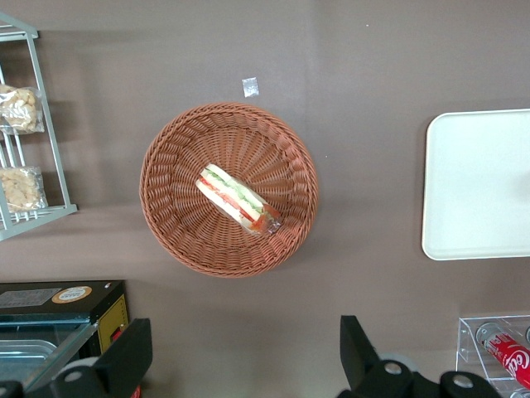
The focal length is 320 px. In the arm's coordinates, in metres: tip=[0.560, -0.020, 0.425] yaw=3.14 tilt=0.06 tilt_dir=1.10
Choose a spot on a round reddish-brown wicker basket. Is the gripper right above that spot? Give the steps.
Round reddish-brown wicker basket: pixel (234, 136)
Where the gripper would land: (265, 181)
Error right in the picture: about -0.052 m
Error up in the picture: about 0.080 m
Picture right, in the arm's axes = (cos(yaw), sin(yaw)) = (cos(3.14), sin(3.14)) = (-1.000, 0.002)
Picture up, in the arm's axes = (-sin(yaw), cos(yaw)) = (-0.002, -1.000)
Move = error right * picture right + error up * picture up = -0.052 * (-1.000, 0.002) + 0.080 * (-0.002, -1.000) = (0.052, -0.080) m
Goal = tip + move = (0.560, -0.020) + (0.052, -0.080) = (0.612, -0.100) m
Length of the move = sqrt(0.052^2 + (-0.080)^2) = 0.095 m
Lined up (within 0.02 m)? 0.095 >= 0.02, so no
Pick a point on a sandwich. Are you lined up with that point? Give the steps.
Sandwich: pixel (227, 192)
Where the gripper would land: (265, 181)
Error right in the picture: about -0.058 m
Error up in the picture: about -0.006 m
Picture right, in the arm's axes = (cos(yaw), sin(yaw)) = (cos(3.14), sin(3.14)) = (-1.000, 0.002)
Picture up, in the arm's axes = (-sin(yaw), cos(yaw)) = (-0.002, -1.000)
Move = error right * picture right + error up * picture up = -0.058 * (-1.000, 0.002) + (-0.006) * (-0.002, -1.000) = (0.058, 0.006) m
Goal = tip + move = (0.560, -0.020) + (0.058, 0.006) = (0.618, -0.014) m
Length of the move = sqrt(0.058^2 + 0.006^2) = 0.058 m
Lined up (within 0.02 m)? 0.058 >= 0.02, so no
